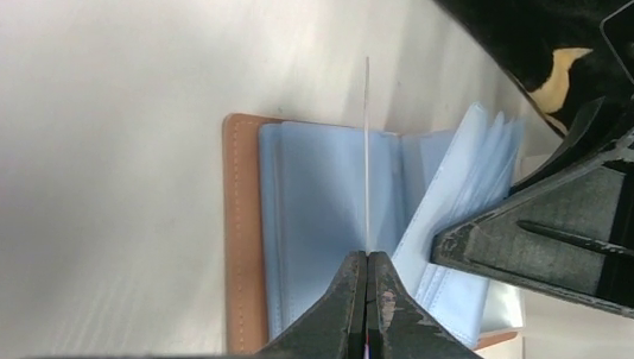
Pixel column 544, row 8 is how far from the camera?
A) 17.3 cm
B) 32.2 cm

B

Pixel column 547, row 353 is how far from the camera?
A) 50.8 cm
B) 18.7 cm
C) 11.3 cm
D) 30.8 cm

D

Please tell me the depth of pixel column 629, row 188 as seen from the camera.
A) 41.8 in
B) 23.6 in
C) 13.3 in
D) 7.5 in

D

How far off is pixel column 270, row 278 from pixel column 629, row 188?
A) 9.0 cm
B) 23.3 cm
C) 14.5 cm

C

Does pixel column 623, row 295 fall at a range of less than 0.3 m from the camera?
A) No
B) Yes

B

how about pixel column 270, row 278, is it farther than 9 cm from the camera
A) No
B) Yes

B

